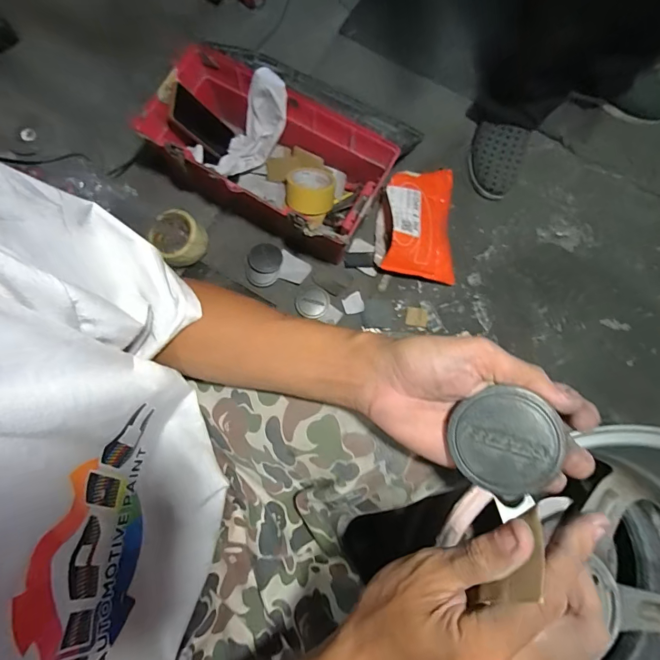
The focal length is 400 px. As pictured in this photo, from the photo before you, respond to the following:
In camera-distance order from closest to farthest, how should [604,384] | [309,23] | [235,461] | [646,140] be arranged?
[235,461], [604,384], [646,140], [309,23]

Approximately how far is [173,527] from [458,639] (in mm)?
254

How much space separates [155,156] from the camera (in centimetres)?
85.9

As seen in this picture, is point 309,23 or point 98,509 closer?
point 98,509

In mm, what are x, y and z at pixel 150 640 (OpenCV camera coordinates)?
(-146, 253, 326)

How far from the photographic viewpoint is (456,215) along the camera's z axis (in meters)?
0.844

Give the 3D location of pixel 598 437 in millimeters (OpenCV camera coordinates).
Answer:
(280, 112, 417)

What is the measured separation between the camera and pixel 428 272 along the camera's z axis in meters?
0.779

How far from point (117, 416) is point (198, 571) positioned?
189mm

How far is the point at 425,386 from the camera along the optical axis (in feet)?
0.819

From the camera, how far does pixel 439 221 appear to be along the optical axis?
2.628ft

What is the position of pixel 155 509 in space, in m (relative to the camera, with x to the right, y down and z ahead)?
(-0.150, 0.154, 0.344)

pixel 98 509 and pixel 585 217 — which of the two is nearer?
pixel 98 509

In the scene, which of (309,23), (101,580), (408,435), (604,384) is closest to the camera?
(408,435)

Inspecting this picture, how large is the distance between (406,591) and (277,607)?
0.710 feet

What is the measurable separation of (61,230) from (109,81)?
0.953 m

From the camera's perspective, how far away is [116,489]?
12.23 inches

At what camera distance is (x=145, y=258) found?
29.9cm

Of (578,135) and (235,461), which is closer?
(235,461)

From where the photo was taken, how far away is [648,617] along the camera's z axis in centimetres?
56.9

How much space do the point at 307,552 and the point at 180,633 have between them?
0.136 m

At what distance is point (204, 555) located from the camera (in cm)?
36.7

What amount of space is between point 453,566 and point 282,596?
0.817ft
